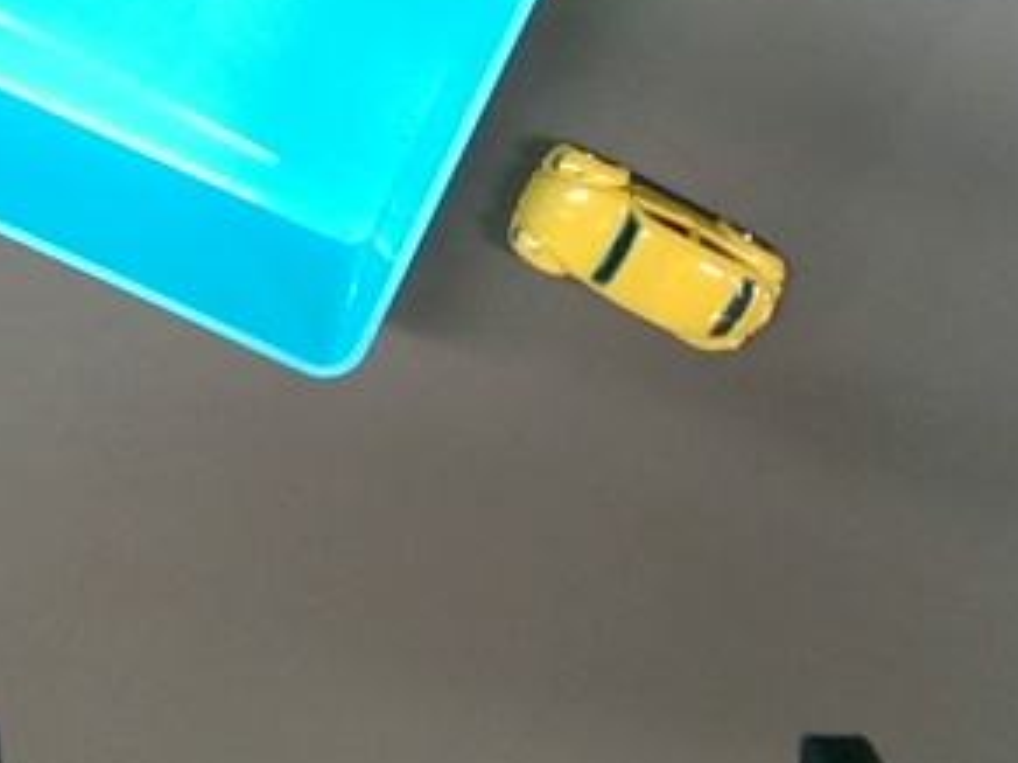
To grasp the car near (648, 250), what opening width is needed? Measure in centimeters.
approximately 4.6 cm
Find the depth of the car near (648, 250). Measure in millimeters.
approximately 494 mm
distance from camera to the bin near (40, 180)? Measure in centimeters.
approximately 46.7 cm
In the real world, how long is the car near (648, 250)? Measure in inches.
approximately 4.1 in
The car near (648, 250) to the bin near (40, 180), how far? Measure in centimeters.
approximately 21.6 cm
